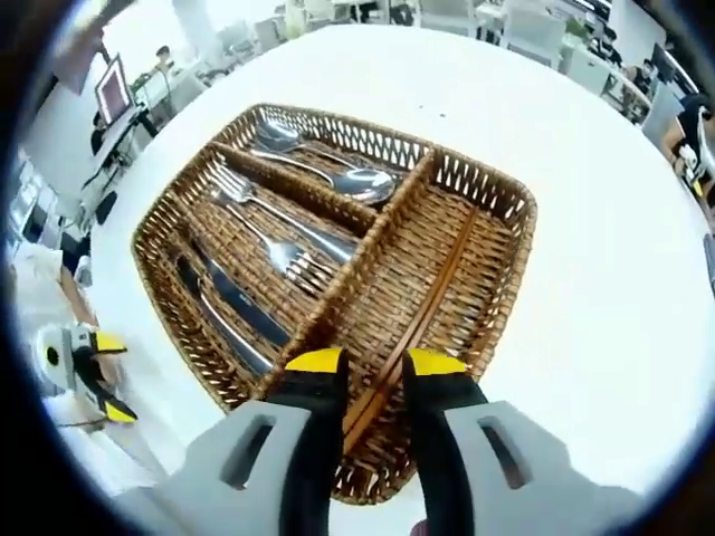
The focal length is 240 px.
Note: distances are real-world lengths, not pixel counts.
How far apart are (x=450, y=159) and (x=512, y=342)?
15.4 centimetres

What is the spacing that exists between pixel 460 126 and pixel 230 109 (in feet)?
1.44

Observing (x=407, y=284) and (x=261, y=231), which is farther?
(x=261, y=231)

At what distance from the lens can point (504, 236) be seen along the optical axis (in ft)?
0.59

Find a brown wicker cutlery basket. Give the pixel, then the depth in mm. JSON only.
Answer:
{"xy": [492, 201], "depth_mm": 181}

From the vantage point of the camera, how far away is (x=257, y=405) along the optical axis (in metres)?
0.06

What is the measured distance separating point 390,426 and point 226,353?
13.9cm

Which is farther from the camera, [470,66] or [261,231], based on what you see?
[470,66]

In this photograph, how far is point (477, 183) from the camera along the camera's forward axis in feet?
0.58

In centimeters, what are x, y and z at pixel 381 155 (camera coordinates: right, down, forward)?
(1.0, -9.2, 22.2)

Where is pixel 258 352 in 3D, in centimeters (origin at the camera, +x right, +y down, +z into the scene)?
(-8.6, 7.9, 15.5)

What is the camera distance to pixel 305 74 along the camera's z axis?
1.298 feet

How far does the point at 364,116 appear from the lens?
0.954ft

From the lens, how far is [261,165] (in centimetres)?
19.3

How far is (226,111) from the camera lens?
0.37 m

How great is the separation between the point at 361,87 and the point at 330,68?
0.488ft

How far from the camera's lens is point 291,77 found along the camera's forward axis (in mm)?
397

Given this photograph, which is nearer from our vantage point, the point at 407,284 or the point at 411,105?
the point at 407,284
